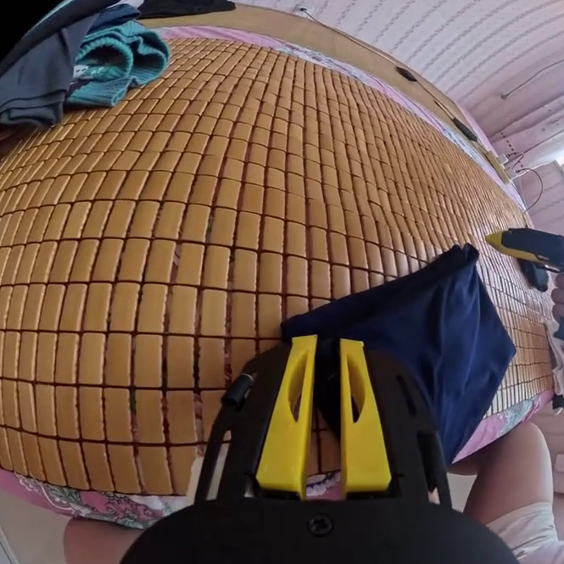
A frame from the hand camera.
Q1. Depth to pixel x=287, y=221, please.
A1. Roughly 32.9cm.

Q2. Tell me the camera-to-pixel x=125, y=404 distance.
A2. Roughly 19.0cm.

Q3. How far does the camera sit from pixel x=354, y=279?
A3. Roughly 32.6cm.

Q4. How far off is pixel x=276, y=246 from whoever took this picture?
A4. Roughly 30.8cm.

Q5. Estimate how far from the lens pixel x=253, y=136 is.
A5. Roughly 38.6cm.

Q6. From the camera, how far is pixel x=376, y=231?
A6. Roughly 38.1cm.

